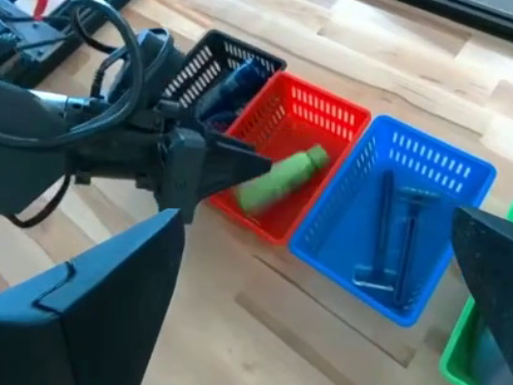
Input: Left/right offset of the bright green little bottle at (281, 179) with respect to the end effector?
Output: 2.0 centimetres left
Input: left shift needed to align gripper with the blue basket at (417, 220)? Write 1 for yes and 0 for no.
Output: 0
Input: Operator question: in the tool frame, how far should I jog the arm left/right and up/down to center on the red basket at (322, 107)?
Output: 2.2 centimetres right, then 3.7 centimetres down
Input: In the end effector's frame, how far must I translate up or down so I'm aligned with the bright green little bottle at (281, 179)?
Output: 9.0 centimetres down
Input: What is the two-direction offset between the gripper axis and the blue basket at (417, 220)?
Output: 10.7 centimetres right, then 12.8 centimetres down
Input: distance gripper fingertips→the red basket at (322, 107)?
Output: approx. 31.8 centimetres
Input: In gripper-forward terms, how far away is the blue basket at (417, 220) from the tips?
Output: approx. 24.3 centimetres
